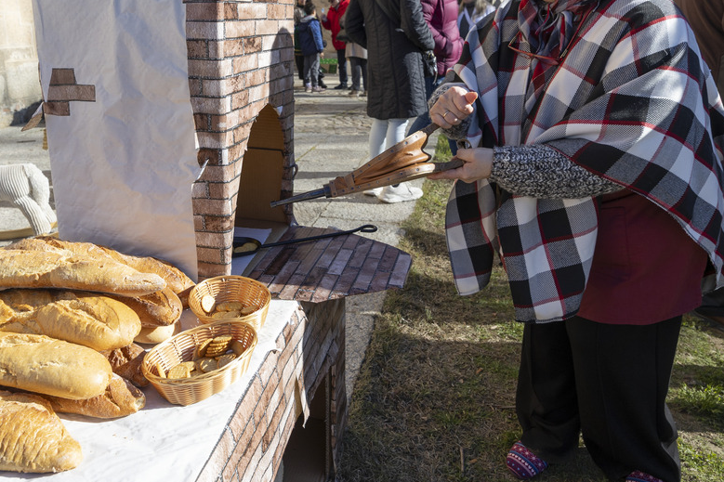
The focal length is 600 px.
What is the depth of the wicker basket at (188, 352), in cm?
153.0
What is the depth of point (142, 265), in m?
1.92
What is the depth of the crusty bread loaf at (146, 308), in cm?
171.2
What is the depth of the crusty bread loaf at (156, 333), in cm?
169.0
